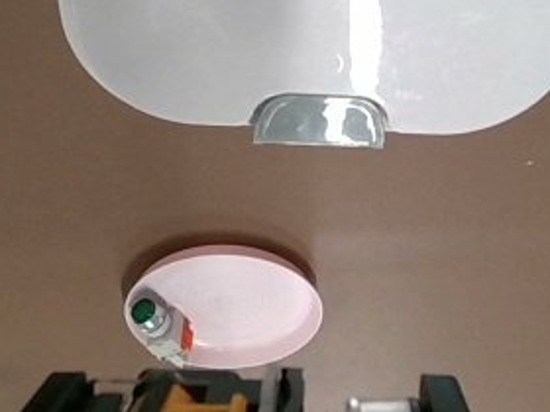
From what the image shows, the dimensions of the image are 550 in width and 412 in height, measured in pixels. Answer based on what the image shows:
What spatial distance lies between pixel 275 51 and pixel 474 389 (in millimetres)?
645

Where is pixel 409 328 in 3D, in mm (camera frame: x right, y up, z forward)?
(136, -123, 778)

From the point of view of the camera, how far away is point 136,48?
0.33 metres

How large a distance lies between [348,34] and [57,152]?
1.054 feet

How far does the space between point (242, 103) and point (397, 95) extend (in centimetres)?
7.3

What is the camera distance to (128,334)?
0.77m

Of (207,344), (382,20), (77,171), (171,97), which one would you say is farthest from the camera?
(207,344)

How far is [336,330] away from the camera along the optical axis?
2.539ft

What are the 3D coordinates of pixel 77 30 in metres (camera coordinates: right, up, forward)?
(-0.085, 0.076, 0.325)

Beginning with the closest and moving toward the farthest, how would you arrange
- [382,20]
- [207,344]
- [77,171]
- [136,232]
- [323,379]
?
[382,20]
[77,171]
[136,232]
[207,344]
[323,379]

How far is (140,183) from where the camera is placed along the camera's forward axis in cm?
60.9

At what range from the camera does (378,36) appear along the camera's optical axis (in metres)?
0.33

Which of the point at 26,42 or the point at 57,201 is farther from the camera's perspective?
the point at 57,201

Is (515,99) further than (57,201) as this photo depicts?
No

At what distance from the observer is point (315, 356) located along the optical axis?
0.81 metres

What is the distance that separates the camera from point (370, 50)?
1.098 ft

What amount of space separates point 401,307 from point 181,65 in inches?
18.48

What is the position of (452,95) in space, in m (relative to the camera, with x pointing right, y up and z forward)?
(0.084, 0.052, 0.354)

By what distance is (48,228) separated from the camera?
647 millimetres

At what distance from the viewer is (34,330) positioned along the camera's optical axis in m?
0.76

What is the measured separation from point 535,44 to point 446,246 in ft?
1.19

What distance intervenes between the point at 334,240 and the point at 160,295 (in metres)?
0.17

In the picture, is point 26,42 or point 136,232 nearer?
point 26,42
